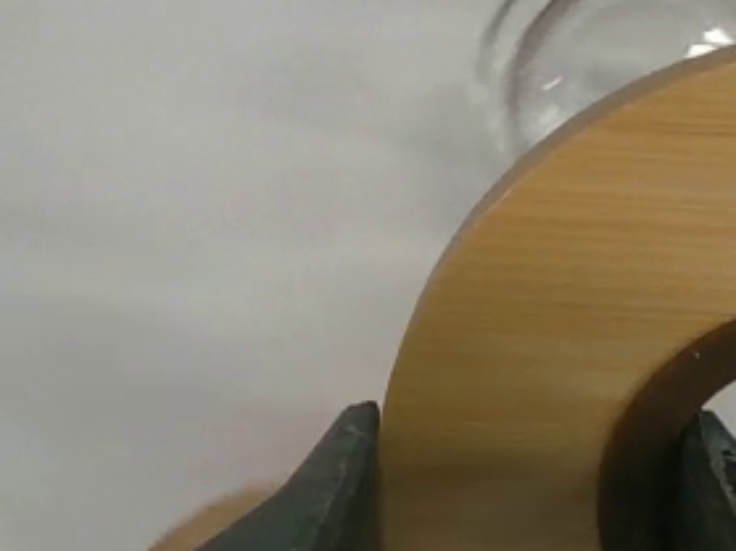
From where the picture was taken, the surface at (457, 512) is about 5.4 inches away.
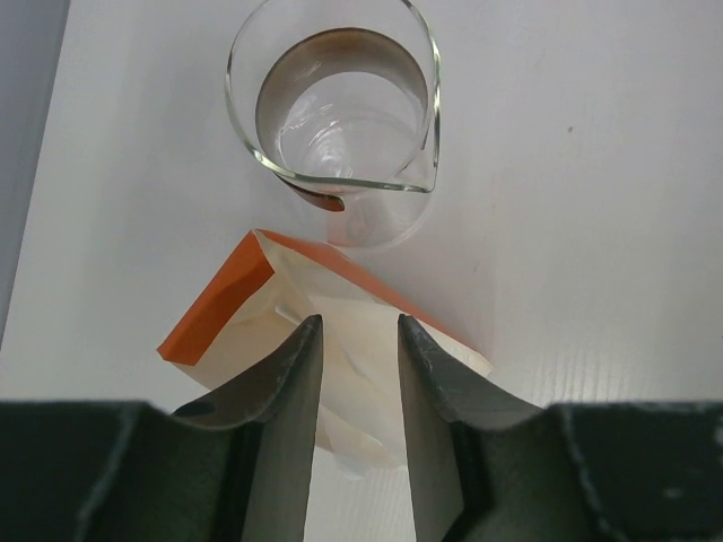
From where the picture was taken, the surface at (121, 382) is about 10.9 inches away.
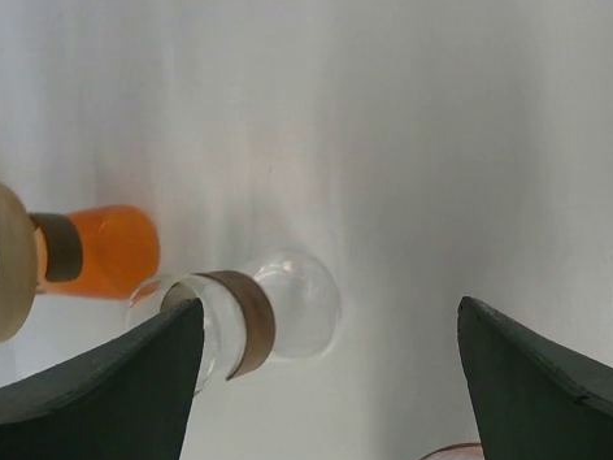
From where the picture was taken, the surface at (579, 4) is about 11.9 inches away.
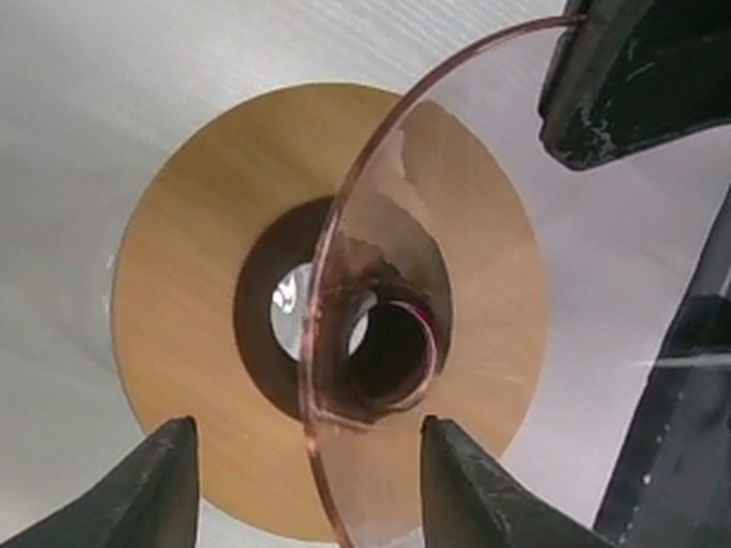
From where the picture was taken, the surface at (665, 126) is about 6.7 inches away.
